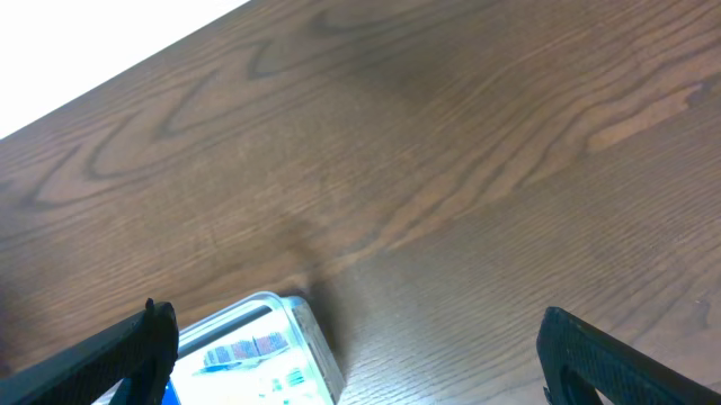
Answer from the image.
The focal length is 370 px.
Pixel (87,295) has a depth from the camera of 425mm.
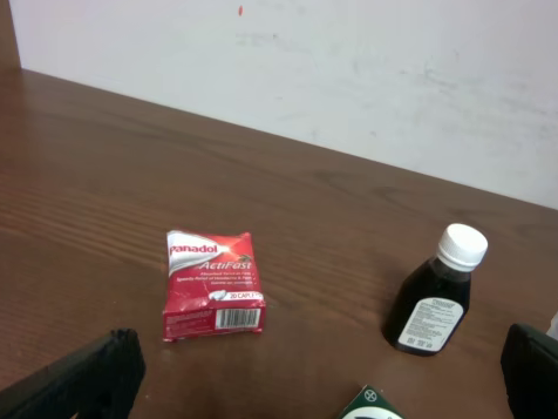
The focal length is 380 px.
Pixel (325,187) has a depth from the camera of 506mm.
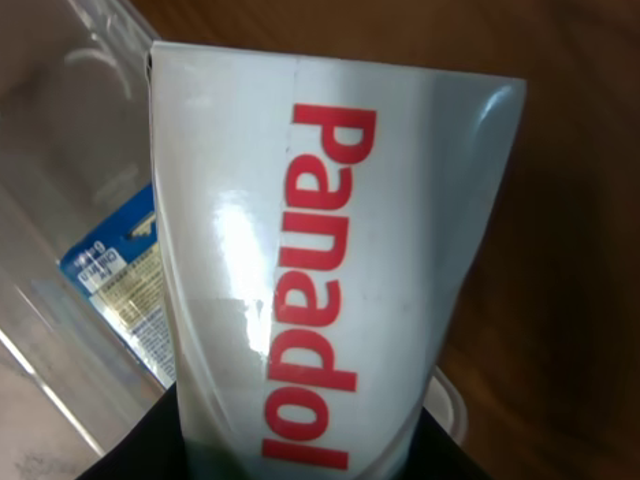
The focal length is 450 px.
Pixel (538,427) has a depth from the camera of 311mm.
